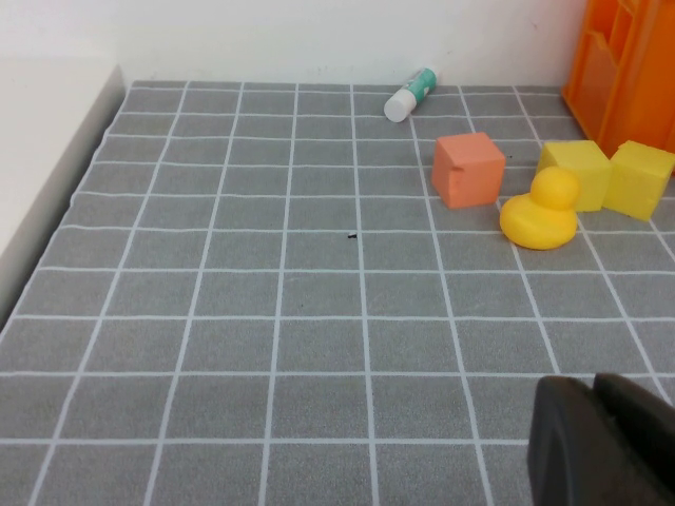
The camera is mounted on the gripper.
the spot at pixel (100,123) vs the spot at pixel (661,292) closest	The spot at pixel (661,292).
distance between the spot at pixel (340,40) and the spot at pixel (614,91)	23.4cm.
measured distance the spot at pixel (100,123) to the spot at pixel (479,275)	33.6cm.
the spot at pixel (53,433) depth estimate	30.7cm.
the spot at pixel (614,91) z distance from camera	45.7cm.
